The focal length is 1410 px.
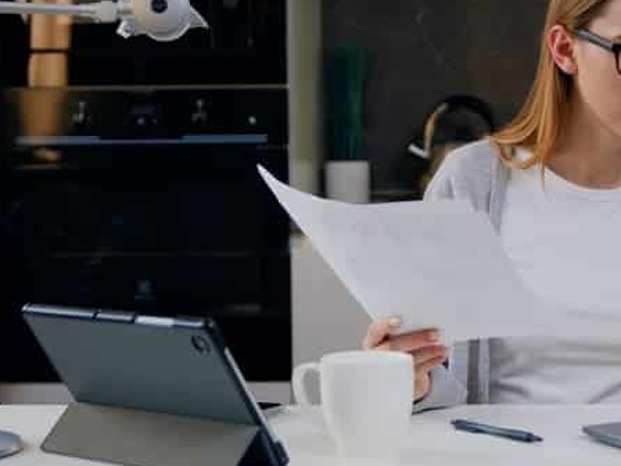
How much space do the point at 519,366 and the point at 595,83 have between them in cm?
40

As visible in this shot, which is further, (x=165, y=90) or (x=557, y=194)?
(x=165, y=90)

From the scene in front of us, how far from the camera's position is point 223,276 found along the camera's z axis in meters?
3.43

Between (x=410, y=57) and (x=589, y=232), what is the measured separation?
1947mm

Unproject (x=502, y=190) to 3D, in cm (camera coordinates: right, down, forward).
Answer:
(28, -6, 204)

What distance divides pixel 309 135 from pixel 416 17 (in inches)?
20.2

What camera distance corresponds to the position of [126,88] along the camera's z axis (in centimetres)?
343

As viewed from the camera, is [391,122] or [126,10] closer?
[126,10]

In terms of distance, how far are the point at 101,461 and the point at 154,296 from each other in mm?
2093

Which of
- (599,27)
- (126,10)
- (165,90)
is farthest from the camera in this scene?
(165,90)

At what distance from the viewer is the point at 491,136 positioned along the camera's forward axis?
213 centimetres

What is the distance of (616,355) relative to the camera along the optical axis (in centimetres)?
190

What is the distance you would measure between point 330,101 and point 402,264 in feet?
7.92

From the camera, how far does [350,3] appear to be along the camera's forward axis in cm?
387

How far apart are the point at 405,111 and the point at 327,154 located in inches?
9.6

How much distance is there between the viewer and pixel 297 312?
131 inches

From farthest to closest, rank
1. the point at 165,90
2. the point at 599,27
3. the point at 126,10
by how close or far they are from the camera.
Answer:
the point at 165,90, the point at 599,27, the point at 126,10

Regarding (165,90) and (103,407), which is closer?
(103,407)

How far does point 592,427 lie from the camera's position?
1.45 m

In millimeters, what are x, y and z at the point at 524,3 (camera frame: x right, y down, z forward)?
(585, -629, 3819)

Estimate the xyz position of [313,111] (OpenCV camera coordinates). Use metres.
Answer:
(0.01, -0.32, 3.68)

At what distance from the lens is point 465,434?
149 centimetres

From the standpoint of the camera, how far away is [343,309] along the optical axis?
3322 millimetres
